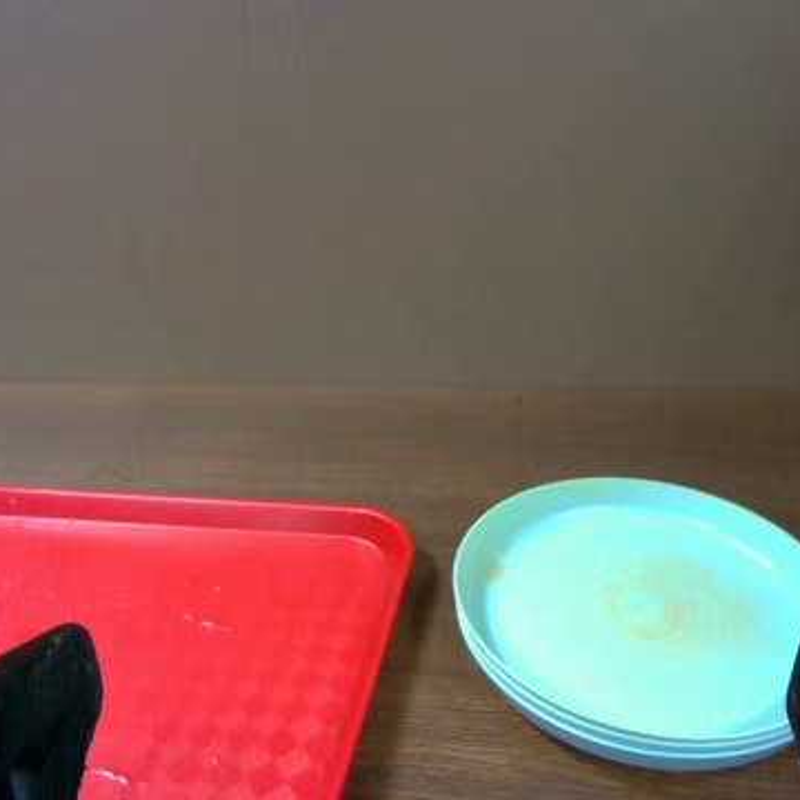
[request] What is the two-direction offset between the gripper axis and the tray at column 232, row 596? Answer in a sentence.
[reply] The sideways and vertical offset from the gripper's axis to the tray at column 232, row 596 is 0.116 m to the left and 0.187 m down.
